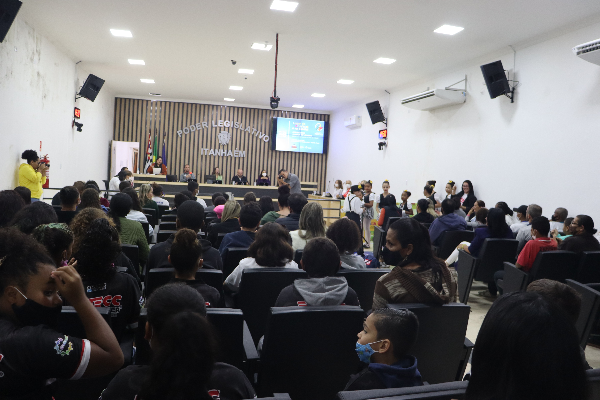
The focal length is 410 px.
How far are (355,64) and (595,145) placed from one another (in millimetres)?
4455

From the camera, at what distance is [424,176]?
9.29m

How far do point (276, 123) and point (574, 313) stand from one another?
12835 mm

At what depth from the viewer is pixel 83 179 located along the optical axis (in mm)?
10359

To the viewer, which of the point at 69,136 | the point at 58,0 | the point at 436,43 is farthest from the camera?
the point at 69,136

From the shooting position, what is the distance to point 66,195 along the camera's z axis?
3770 mm

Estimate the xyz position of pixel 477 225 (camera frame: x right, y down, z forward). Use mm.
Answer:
(2406, 351, 5598)

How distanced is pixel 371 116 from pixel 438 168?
2993mm

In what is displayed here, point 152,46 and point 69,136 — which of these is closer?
point 152,46

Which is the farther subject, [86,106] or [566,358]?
[86,106]

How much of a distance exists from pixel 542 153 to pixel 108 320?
6.43 meters

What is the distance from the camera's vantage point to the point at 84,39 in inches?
291

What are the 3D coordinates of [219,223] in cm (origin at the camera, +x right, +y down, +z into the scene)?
(-82, 24, 420)

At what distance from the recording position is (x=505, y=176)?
22.8 feet

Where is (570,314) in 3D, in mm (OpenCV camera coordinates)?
(1204, 510, 1842)

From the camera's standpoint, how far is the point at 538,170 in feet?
20.6

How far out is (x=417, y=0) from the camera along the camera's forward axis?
5.06 meters

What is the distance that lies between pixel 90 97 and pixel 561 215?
936 cm

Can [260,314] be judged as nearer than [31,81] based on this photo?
Yes

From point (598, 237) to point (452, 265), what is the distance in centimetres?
181

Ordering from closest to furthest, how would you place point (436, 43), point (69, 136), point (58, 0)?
point (58, 0)
point (436, 43)
point (69, 136)

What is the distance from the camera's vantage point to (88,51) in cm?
826

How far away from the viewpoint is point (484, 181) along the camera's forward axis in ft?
24.4
